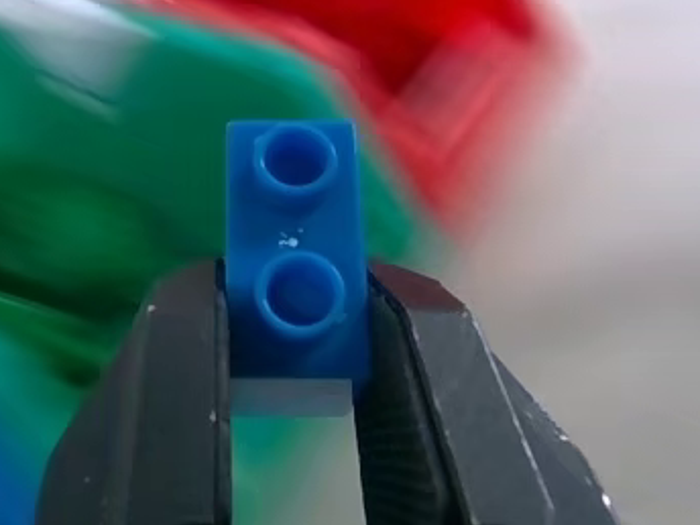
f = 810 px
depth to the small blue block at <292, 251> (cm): 9
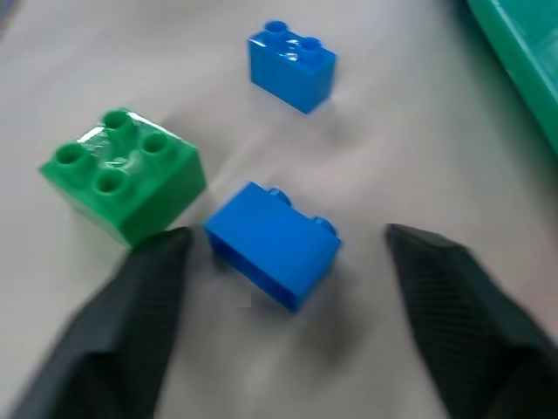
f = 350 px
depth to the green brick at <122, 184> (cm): 9
